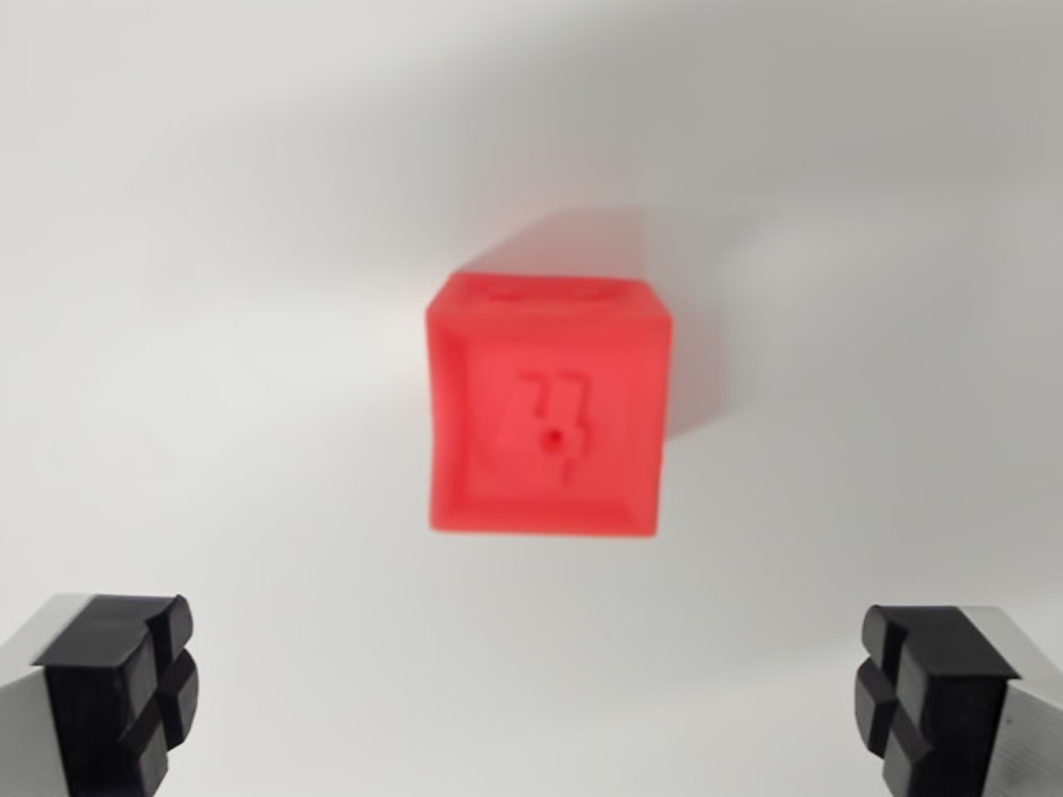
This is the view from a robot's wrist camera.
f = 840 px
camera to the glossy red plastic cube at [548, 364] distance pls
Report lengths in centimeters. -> 18.8 cm
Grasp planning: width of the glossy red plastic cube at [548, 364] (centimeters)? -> 5.2 cm
